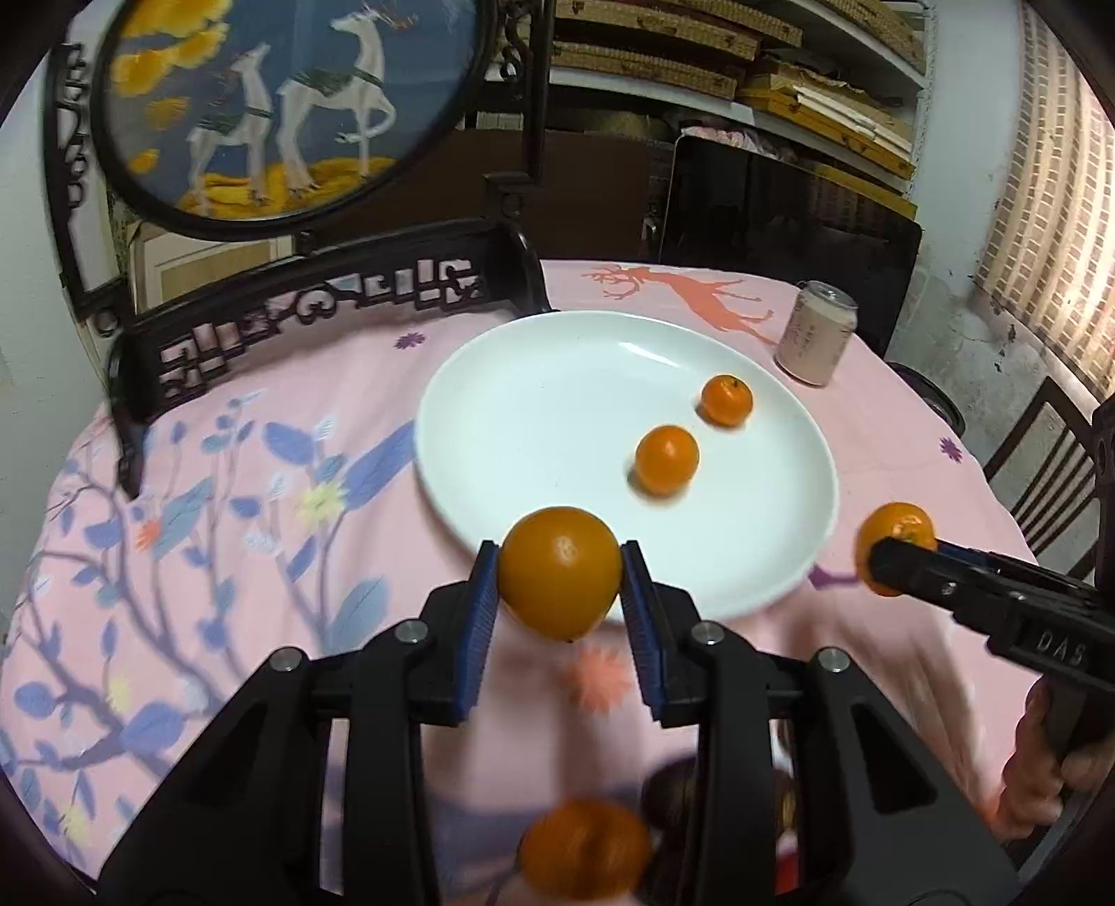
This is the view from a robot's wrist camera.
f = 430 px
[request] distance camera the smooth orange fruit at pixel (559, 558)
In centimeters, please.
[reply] The smooth orange fruit at pixel (559, 558) has a depth from the camera of 10.5 centimeters.
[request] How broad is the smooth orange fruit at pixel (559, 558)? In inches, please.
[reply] The estimated width of the smooth orange fruit at pixel (559, 558) is 1.3 inches.
